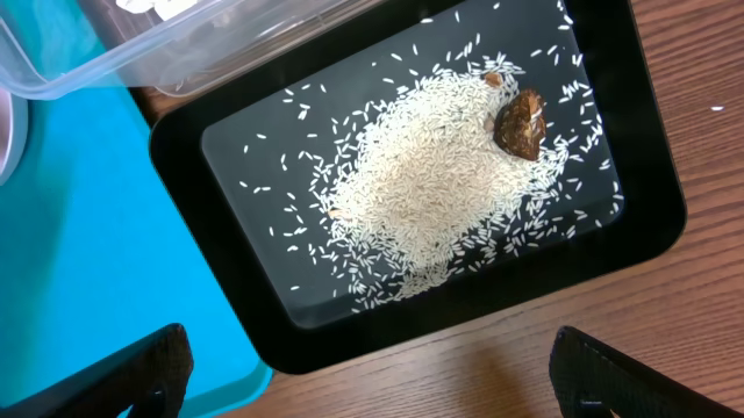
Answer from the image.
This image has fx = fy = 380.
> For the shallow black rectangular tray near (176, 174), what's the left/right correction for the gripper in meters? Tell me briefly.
Around 0.122 m to the left.
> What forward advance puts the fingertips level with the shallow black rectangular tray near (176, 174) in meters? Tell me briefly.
The shallow black rectangular tray near (176, 174) is 0.150 m ahead.
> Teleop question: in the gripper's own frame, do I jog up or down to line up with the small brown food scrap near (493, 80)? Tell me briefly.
You'd move up.
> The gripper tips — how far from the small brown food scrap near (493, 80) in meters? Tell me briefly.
Around 0.191 m, I'd say.
